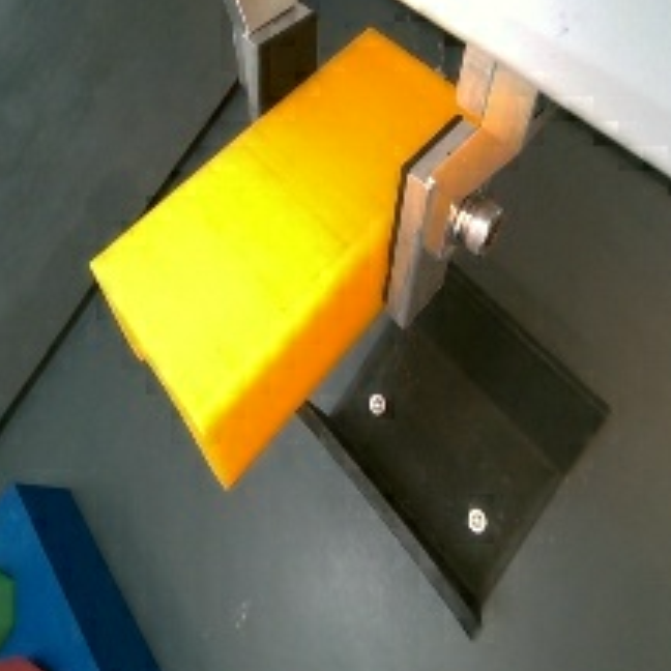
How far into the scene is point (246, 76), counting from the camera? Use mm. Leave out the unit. 146
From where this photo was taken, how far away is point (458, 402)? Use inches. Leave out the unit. 11.6
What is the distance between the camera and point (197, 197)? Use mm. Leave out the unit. 130
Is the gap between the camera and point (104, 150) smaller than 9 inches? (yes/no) No
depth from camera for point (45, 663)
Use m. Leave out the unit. 0.284
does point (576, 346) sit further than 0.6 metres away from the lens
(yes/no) No
